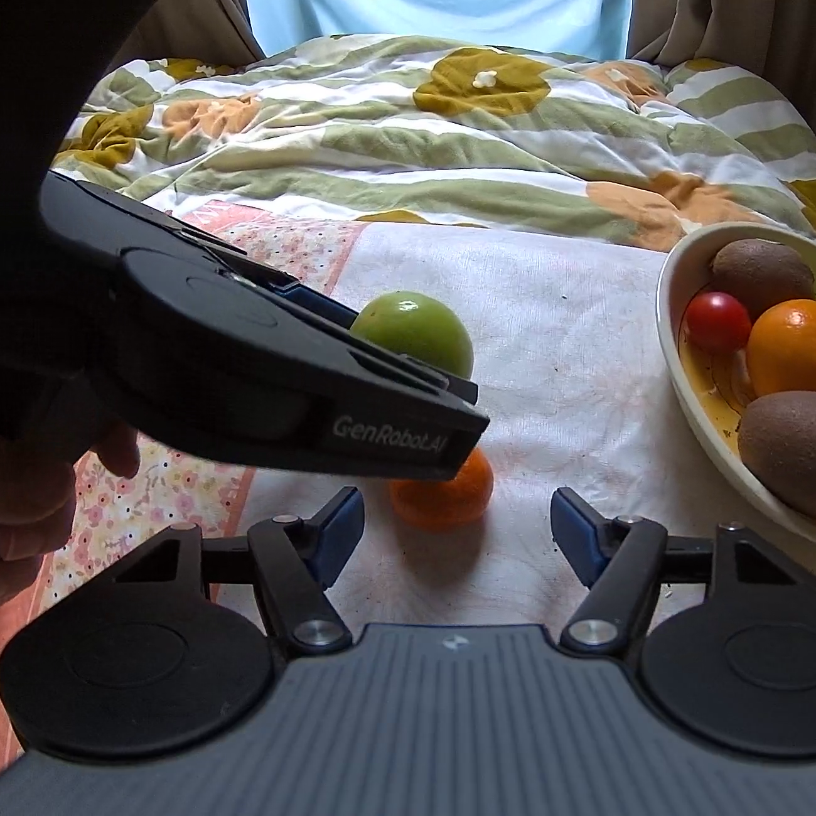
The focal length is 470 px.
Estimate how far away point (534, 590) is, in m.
0.161
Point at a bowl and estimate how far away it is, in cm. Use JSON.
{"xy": [706, 383], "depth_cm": 20.1}
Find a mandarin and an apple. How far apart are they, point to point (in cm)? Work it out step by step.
Mandarin: at (800, 346), depth: about 15.8 cm
Apple: at (413, 324), depth: about 17.3 cm
Offset in the image plane: about 16.2 cm
Depth offset = 17.3 - 15.8 = 1.5 cm
Distance = sqrt(offset in the image plane^2 + depth offset^2) = sqrt(16.2^2 + 1.5^2) = 16.3 cm
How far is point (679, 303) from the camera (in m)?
0.213
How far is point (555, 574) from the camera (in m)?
0.164
